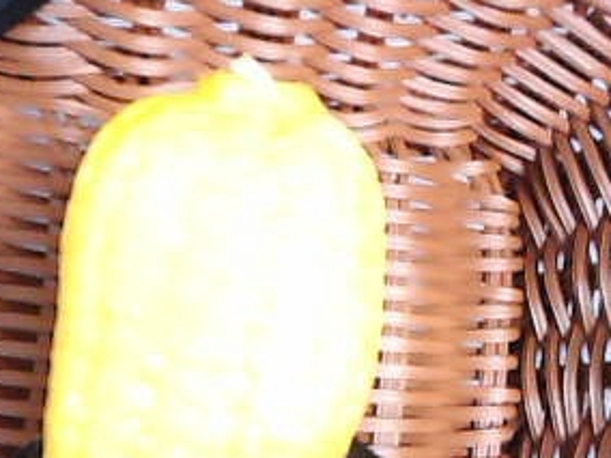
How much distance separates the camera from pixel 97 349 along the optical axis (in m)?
0.14

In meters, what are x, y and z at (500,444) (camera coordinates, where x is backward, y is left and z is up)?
(-0.218, -0.042, -0.047)

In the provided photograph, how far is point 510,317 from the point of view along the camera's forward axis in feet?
0.72

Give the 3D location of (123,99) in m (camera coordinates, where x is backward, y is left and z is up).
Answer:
(-0.203, 0.038, 0.027)

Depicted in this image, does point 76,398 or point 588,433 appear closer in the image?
point 76,398

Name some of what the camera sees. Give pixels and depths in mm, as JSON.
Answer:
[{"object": "yellow corn cob", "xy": [216, 401], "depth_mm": 132}]

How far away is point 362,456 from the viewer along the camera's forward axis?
0.15 meters

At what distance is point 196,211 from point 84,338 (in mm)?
24

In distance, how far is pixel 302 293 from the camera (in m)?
0.14

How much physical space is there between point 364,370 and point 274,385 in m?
0.02

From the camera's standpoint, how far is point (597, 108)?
0.688 ft

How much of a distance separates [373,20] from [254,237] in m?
0.08

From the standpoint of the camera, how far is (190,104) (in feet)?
0.47

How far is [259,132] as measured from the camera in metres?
0.14

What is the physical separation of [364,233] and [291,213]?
0.044 feet

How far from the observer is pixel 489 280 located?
0.727 ft

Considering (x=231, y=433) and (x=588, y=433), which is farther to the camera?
(x=588, y=433)
